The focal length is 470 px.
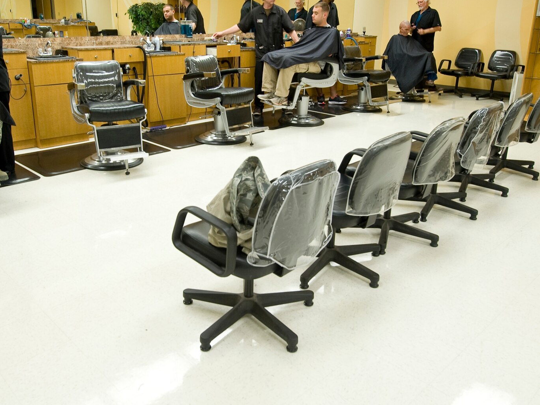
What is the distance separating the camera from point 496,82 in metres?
7.80

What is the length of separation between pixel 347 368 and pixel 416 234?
1.22m

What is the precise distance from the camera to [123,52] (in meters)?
4.75

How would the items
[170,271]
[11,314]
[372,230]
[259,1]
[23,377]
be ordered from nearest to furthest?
[23,377], [11,314], [170,271], [372,230], [259,1]

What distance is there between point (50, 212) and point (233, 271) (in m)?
1.86

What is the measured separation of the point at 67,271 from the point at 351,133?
3.81 m

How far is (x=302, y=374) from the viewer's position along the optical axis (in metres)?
1.82

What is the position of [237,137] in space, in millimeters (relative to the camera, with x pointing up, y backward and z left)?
(679, -4911, 348)

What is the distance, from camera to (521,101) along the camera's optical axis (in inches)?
137

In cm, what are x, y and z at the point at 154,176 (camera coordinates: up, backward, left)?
(21, -381, 94)

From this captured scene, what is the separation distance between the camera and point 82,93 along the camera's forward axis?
13.0ft

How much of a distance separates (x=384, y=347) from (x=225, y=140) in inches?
126

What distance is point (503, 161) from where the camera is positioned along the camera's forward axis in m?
4.08

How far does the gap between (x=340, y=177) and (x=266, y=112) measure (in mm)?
4008

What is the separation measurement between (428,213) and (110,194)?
2240 millimetres

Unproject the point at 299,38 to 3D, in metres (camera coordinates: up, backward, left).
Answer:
(2.03, -5.81, -0.36)

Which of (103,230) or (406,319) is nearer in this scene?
(406,319)

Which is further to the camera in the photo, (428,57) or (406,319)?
(428,57)

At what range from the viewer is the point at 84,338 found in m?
1.93

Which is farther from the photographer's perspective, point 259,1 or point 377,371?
point 259,1

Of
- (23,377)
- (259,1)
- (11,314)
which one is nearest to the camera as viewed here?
(23,377)

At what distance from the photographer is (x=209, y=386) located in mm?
1731

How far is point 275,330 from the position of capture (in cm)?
196
